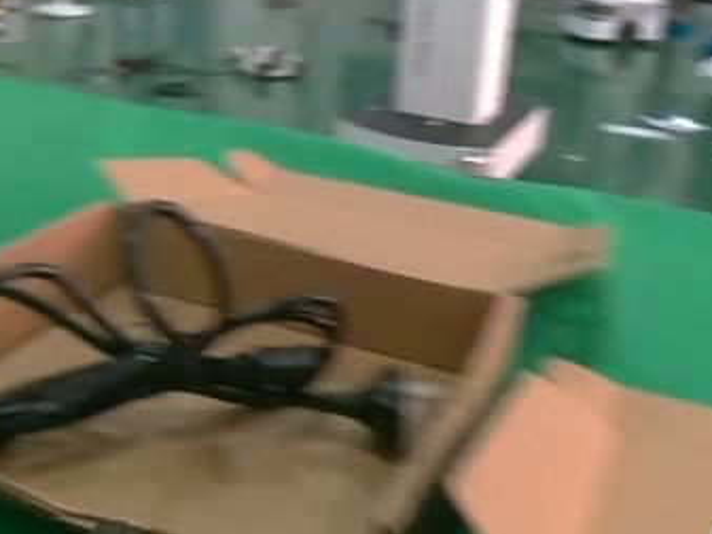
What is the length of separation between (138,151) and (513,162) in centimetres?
205.5

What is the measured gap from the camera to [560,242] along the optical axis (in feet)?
1.709

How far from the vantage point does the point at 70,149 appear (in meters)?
0.726

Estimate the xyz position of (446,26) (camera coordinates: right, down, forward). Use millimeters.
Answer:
(270, -721, 2439)

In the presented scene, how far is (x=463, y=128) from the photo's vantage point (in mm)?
2537

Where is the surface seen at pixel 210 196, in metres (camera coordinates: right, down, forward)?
(-0.100, -0.049, 0.572)

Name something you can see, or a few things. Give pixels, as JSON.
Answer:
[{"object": "cord", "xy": [123, 365]}]

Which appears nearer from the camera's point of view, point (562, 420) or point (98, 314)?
point (562, 420)

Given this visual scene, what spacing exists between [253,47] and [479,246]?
4.177m

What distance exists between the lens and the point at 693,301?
0.530m

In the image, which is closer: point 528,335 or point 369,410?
point 369,410

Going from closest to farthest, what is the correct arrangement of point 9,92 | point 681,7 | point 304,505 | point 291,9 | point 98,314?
1. point 304,505
2. point 98,314
3. point 9,92
4. point 681,7
5. point 291,9

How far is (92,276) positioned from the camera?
48.6 centimetres

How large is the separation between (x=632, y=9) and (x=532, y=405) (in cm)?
500.4

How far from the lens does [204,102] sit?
3635mm

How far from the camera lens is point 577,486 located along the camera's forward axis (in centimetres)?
31.8

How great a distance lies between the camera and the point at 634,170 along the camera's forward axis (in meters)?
3.059

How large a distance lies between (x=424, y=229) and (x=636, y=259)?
0.504 ft
